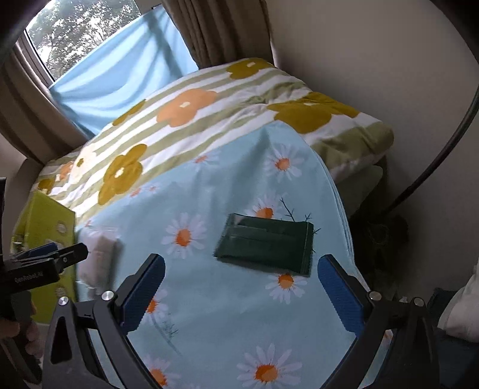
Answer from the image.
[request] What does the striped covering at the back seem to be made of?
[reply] It seems to be made of fabric.
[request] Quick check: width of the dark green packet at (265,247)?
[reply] 5.5 cm, roughly.
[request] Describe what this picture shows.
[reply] A dark green rectangular object lies on a light blue cloth with a daisy pattern, with black gripper parts in the foreground and a striped floral fabric and a curtained window behind.
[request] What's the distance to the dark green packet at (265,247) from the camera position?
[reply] About 17.6 cm from the camera.
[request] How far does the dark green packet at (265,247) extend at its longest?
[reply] I'd guess 9.9 cm.
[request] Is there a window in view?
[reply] Yes, at the upper left.
